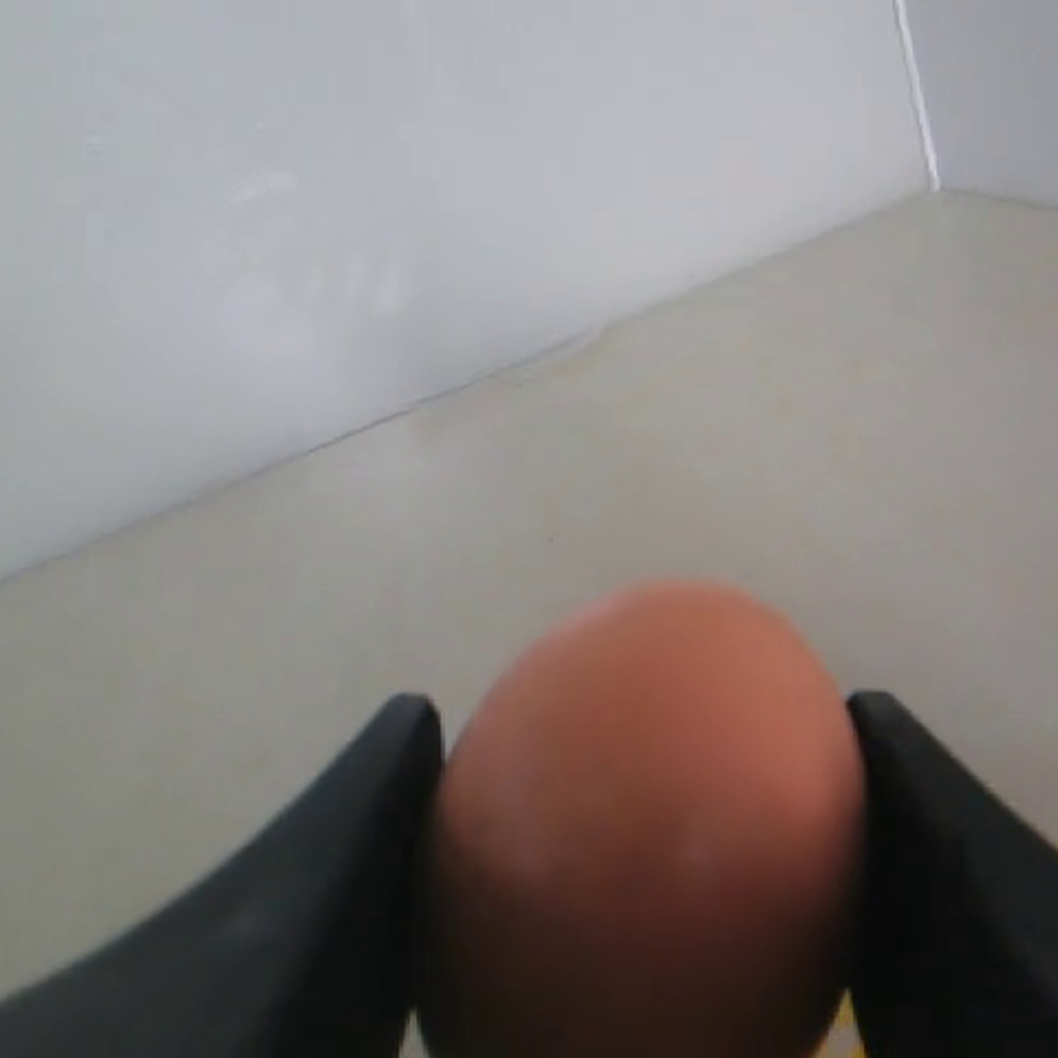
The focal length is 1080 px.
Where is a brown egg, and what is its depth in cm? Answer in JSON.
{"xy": [646, 832], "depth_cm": 8.9}
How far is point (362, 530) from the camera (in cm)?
46.3
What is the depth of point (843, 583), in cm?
31.4
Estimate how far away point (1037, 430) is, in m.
0.353
